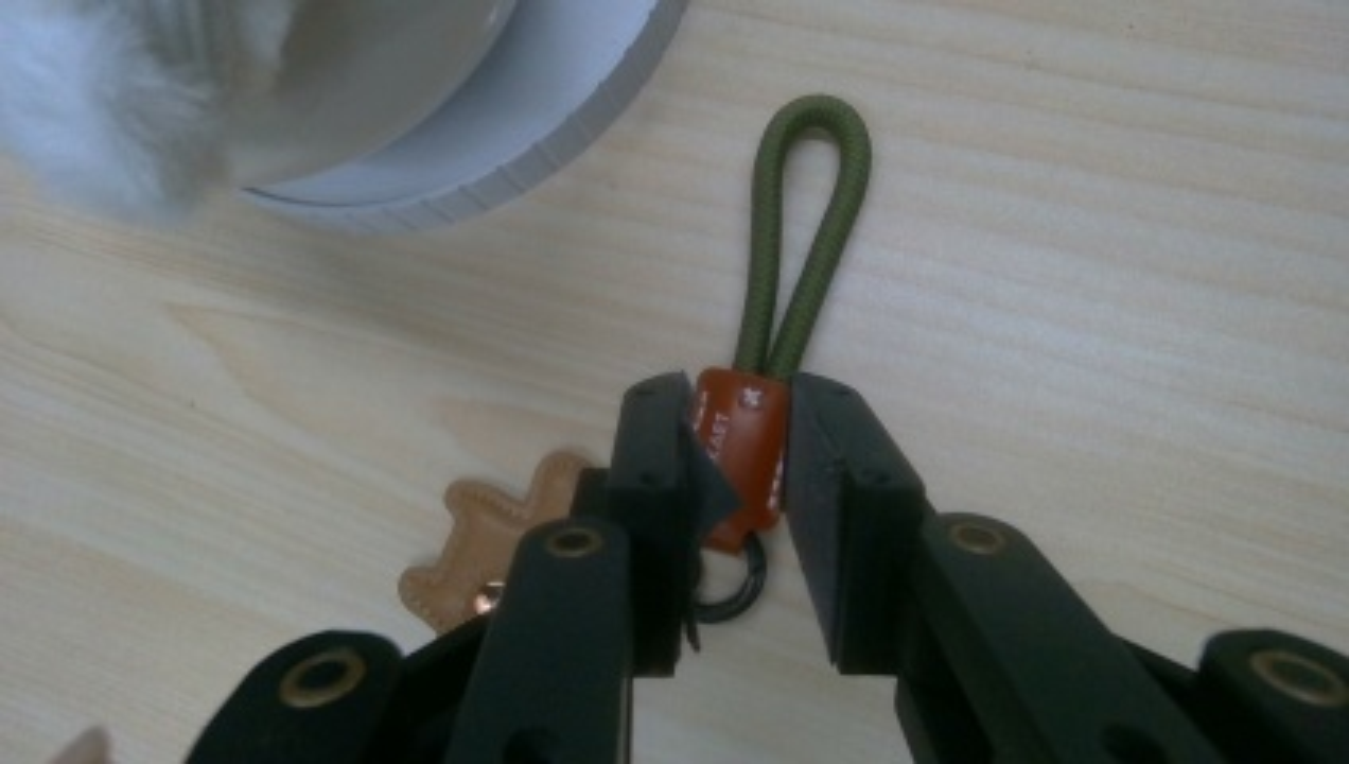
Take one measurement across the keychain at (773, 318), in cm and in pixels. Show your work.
Real span ~ 12.7 cm
Endpoints: (697, 610), (831, 96)
Span in pixels = sqrt((831 - 697)**2 + (610 - 96)**2) = 531 px
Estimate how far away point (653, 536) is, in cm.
7.8
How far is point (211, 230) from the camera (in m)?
0.195
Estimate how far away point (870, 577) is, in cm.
7.8
